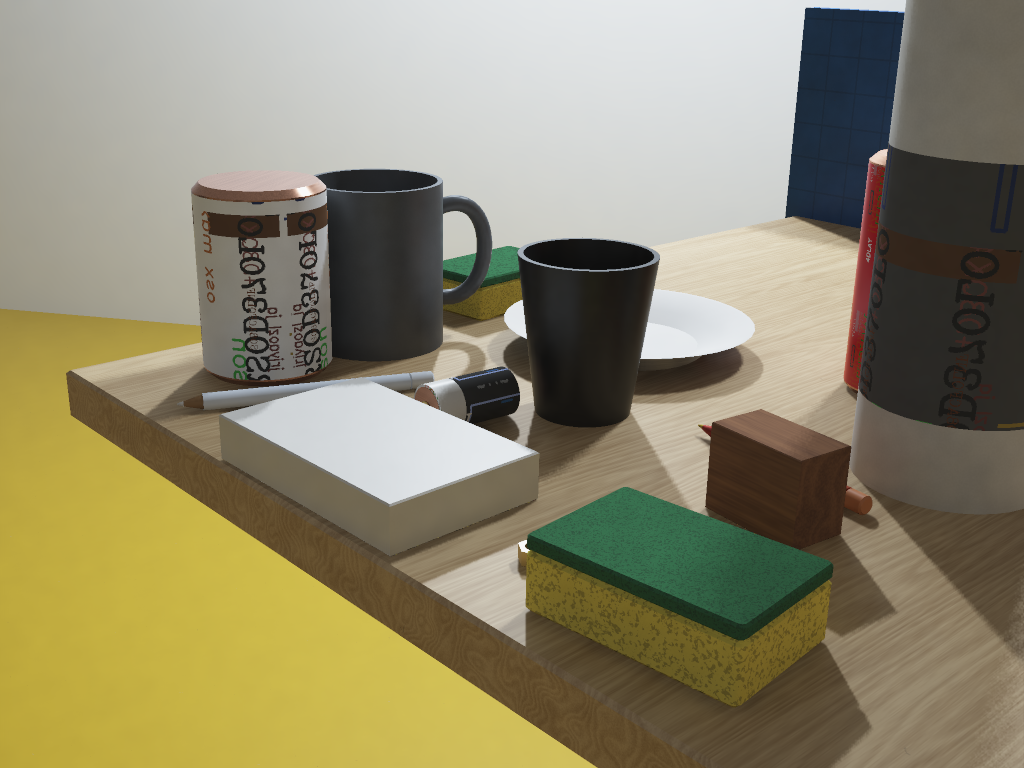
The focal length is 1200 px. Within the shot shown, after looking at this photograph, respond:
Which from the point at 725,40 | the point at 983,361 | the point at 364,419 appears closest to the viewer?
the point at 983,361

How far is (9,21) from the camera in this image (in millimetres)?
3241

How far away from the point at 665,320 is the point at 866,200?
0.175 m

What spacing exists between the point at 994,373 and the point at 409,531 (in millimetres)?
257

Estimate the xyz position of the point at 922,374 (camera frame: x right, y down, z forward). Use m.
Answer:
(0.179, -0.004, 0.522)

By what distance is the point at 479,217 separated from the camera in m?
0.753

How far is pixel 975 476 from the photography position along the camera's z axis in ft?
1.728

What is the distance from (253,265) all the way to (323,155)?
102.93 inches

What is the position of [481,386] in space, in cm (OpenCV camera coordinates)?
(-1.6, 0.1, 61.3)

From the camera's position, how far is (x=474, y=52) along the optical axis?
9.853 ft

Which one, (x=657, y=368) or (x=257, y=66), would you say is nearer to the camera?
(x=657, y=368)

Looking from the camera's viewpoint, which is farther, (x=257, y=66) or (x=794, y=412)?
(x=257, y=66)

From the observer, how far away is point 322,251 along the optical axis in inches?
26.34

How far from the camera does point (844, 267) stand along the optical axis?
0.958 metres

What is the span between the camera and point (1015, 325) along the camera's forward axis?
0.503 m

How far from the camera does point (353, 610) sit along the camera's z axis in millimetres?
1958

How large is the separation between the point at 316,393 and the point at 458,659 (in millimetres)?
189
